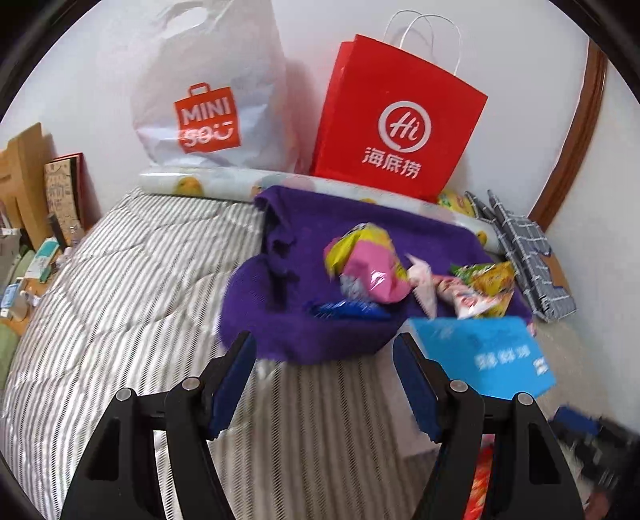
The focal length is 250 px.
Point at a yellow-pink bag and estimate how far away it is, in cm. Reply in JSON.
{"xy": [366, 263], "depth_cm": 18.6}
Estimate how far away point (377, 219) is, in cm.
34.0
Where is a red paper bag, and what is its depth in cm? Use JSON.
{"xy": [394, 120], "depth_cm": 30.7}
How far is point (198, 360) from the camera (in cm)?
15.0
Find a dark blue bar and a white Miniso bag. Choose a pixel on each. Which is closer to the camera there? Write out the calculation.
Dark blue bar: at (346, 309), depth ≈ 16.4 cm
White Miniso bag: at (207, 100), depth ≈ 23.1 cm
Depths: 16.4 < 23.1
Closer to the camera: dark blue bar
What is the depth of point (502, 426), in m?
0.054
